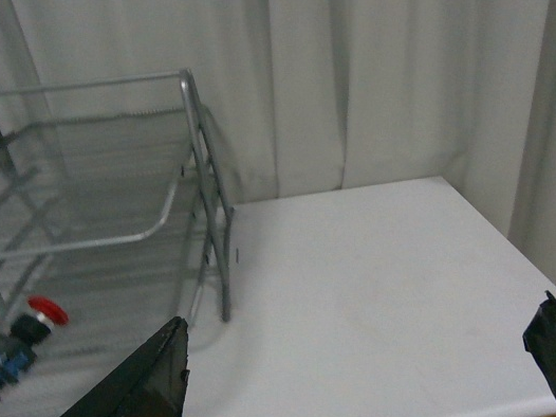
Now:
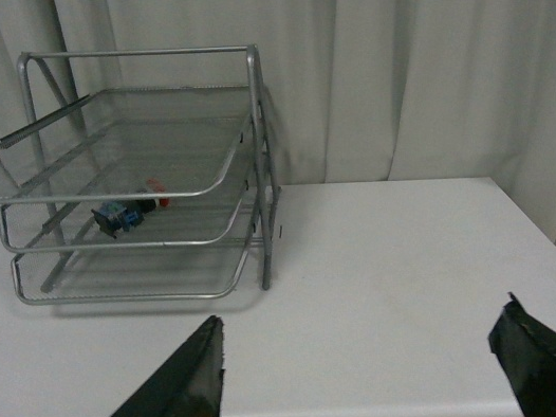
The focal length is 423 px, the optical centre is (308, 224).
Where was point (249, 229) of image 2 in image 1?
[203, 259]
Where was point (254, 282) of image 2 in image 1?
[214, 314]
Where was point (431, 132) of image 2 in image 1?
[379, 138]
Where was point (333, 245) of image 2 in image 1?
[292, 264]
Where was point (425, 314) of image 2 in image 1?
[391, 329]
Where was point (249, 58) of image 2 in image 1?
[183, 84]
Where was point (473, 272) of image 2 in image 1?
[433, 278]
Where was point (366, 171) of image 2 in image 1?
[319, 183]
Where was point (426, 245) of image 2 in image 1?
[385, 253]
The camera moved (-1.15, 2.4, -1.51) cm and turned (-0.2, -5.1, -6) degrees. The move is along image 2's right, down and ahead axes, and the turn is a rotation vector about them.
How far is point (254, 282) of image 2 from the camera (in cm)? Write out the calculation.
Match in image 1: (214, 314)
Lens distortion: small
Without the rotation = (214, 314) rotated by (0.2, 5.1, 6) degrees = (244, 303)
Parallax in y = 303 − 282 = 21 px
Pixels from centre = 303 − 224 = 79 px
Depth = (focal length × move down − pixels from centre × move ahead) / parallax = (423 × 2.4 − 79 × (-1.51)) / 21 = (1015.2 − (-119.29)) / 21 = 1134.49 / 21 = 54.0 cm
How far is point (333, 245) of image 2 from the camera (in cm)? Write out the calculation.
Match in image 1: (292, 264)
Lens distortion: small
Without the rotation = (292, 264) rotated by (0.2, 5.1, 6) degrees = (326, 263)
Parallax in y = 263 − 245 = 18 px
Pixels from centre = 263 − 224 = 39 px
Depth = (focal length × move down − pixels from centre × move ahead) / parallax = (423 × 2.4 − 39 × (-1.51)) / 18 = (1015.2 − (-58.89)) / 18 = 1074.09 / 18 = 59.7 cm
